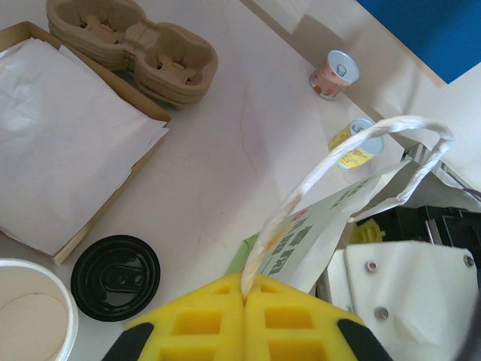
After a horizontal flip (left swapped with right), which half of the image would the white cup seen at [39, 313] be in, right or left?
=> right
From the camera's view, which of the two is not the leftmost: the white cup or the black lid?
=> the black lid
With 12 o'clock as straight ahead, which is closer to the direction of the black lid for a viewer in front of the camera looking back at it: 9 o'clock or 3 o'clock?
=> 3 o'clock
